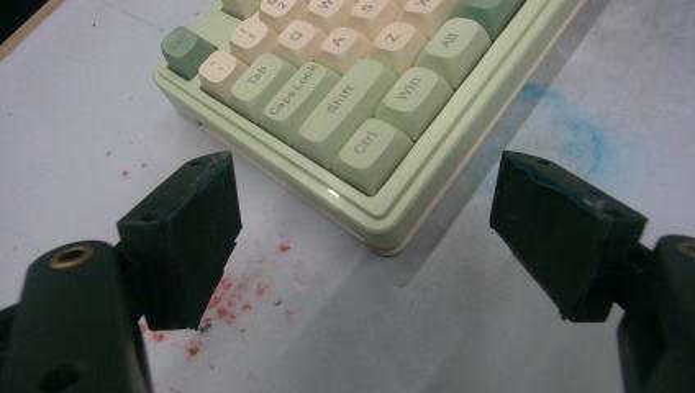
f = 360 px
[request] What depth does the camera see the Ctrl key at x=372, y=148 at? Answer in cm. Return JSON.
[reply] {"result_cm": 11}
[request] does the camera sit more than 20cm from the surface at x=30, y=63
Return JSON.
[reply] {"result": true}
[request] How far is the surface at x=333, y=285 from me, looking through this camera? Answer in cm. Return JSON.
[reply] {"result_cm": 13}
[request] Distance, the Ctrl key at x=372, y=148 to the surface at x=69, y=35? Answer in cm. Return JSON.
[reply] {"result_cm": 30}
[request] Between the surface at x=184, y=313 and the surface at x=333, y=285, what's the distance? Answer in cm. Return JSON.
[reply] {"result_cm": 6}
